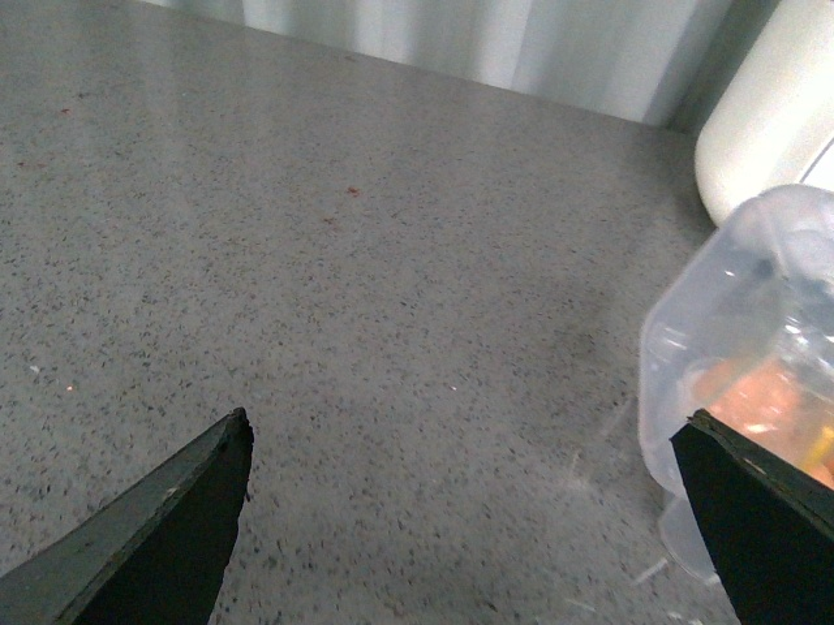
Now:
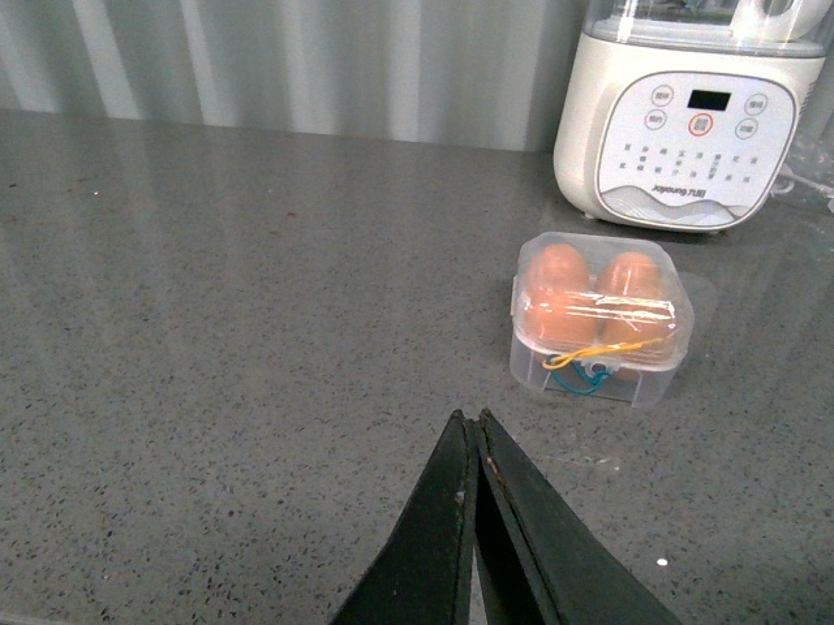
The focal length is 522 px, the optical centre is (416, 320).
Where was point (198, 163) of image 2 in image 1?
[233, 86]
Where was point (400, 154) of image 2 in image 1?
[486, 107]
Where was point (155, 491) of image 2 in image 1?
out of view
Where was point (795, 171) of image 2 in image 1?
out of view
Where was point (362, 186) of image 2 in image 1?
[440, 154]
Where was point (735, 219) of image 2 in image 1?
out of view
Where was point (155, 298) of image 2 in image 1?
[158, 319]
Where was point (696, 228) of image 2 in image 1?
out of view
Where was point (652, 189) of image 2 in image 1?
out of view
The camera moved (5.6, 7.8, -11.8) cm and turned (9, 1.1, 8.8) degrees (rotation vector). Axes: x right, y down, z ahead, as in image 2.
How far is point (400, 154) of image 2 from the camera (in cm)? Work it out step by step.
Match in image 1: (486, 107)
Lens distortion: small
Without the rotation = (486, 107) rotated by (-9, -1.1, -8.8) degrees = (447, 191)
Parallax in x = 447 - 400 = 47 px
Pixels from centre = 447 - 416 = 31 px
Depth = (focal length * move right - pixels from centre * move ahead) / parallax = (522 * 5.6 - 31 * (-11.8)) / 47 = (2923.2 - (-365.8)) / 47 = 3289 / 47 = 70.0 cm
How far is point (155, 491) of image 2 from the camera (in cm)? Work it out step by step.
Match in image 1: out of view, so can't triangulate
Estimated depth ≈ 24.6 cm
